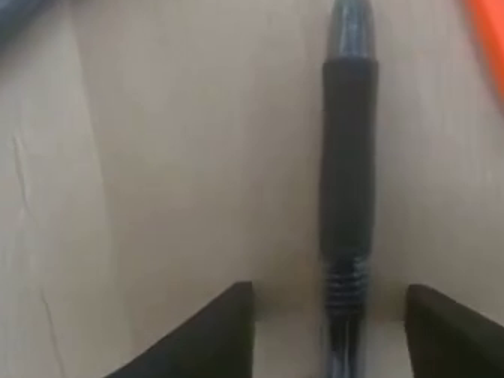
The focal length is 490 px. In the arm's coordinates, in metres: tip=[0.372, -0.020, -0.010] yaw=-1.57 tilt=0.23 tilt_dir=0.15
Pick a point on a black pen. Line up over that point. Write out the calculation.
Black pen: pixel (347, 192)
Where the gripper would land: (336, 318)
Offset right in the picture: about 0.002 m
Offset up in the picture: about 0.028 m
Picture right, in the arm's axes = (cos(yaw), sin(yaw)) = (cos(-1.57), sin(-1.57)) = (0.001, -1.000)
Picture up, in the arm's axes = (-sin(yaw), cos(yaw)) = (1.000, 0.001)
Move = offset right * picture right + offset up * picture up = 0.002 * (0.001, -1.000) + 0.028 * (1.000, 0.001) = (0.028, -0.002) m
New position = tip + move = (0.372, -0.020) + (0.028, -0.002) = (0.400, -0.022) m
Distance to move = sqrt(0.028^2 + (-0.002)^2) = 0.028 m
Lined up already (within 0.02 m)? 0.028 >= 0.02, so no
